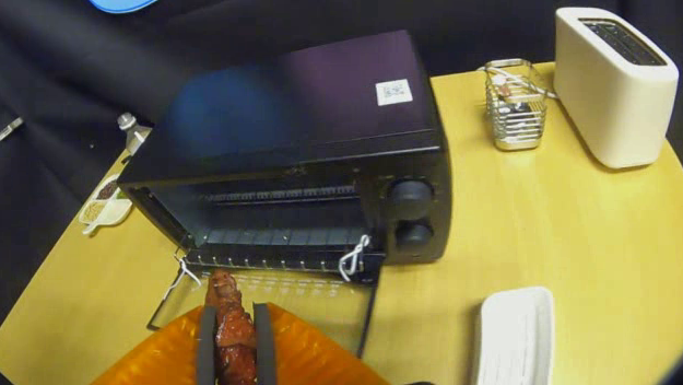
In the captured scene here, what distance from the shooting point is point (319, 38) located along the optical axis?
27.85 inches

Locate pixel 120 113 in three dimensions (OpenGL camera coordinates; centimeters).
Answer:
(-62.0, 25.9, -85.5)

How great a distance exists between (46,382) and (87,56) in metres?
0.888

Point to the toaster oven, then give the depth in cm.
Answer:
(302, 164), 27.7 cm

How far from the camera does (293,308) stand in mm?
376

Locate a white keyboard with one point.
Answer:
[509,354]

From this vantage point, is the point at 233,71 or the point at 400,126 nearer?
the point at 400,126

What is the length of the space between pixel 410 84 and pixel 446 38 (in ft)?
1.596

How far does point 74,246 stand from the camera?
55.4cm

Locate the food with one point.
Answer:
[234, 329]

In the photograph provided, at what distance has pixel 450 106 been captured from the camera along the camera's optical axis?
0.560 meters

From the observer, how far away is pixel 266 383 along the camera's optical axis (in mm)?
83

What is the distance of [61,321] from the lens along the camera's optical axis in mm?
429

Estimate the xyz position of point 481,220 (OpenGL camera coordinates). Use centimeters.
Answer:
(16.9, -3.9, -40.4)

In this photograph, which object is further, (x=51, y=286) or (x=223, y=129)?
(x=51, y=286)

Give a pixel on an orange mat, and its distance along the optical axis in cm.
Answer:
(315,362), 9.5 cm

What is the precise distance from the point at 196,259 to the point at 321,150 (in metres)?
0.249

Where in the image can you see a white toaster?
(615, 83)

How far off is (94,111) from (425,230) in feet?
3.211

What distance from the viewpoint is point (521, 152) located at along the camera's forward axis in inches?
17.75

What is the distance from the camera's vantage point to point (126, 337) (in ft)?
1.256

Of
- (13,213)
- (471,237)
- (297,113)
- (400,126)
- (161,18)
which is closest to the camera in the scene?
(400,126)

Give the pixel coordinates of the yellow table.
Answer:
(569, 237)
